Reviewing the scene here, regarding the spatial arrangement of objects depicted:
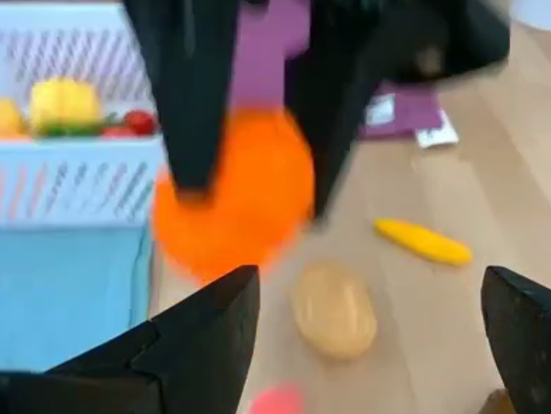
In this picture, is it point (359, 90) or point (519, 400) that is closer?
point (519, 400)

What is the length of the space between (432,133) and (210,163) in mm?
290

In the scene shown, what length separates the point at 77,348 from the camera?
0.886ft

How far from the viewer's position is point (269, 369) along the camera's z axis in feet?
0.84

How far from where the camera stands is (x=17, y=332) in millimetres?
278

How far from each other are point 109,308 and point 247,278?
0.21 meters

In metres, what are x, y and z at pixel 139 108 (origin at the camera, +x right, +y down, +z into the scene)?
(-0.113, -0.083, 0.401)

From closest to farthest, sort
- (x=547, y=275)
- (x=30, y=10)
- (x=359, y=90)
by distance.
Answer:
(x=359, y=90) < (x=547, y=275) < (x=30, y=10)

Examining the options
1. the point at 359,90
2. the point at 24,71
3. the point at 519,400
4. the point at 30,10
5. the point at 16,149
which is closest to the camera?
the point at 519,400

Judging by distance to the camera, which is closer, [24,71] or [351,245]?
[351,245]

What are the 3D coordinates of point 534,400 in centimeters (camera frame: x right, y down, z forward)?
(4.7, 3.5, 7.8)

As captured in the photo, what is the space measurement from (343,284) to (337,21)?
13.9 cm

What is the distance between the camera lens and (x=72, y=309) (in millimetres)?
285

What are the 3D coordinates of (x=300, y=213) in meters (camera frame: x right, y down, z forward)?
(0.008, 0.002, 0.135)

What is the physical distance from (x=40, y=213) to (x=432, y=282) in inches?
9.95

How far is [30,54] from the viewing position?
37.5cm

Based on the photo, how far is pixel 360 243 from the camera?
30.7cm

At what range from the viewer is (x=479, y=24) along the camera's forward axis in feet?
0.51

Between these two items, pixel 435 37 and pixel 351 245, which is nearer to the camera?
pixel 435 37

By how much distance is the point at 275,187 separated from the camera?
126mm

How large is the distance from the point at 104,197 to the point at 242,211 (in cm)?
19.1

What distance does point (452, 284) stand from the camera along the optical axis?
283mm
